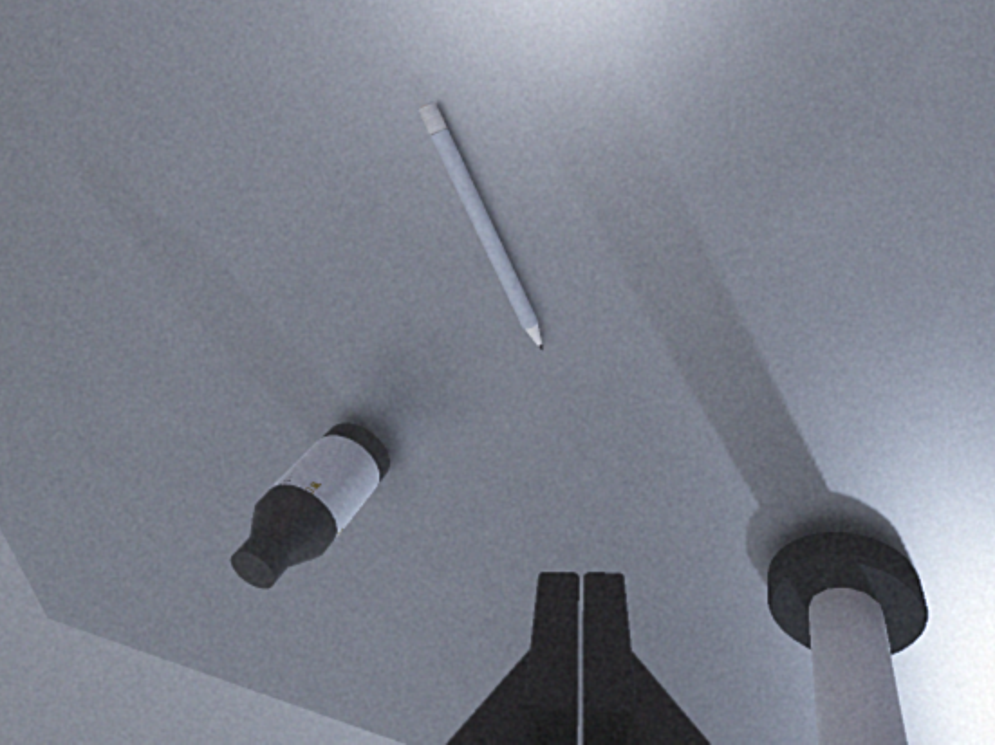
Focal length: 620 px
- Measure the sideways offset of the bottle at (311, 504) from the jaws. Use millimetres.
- Best guess: 168 mm left.
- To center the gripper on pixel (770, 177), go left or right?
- Right, as far as I can tell.
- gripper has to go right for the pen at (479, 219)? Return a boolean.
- false
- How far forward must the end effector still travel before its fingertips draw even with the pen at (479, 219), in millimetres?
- 240 mm ahead.
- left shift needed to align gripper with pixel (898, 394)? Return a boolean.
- false
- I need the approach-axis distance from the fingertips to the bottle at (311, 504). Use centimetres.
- 24.9 cm from the fingertips.
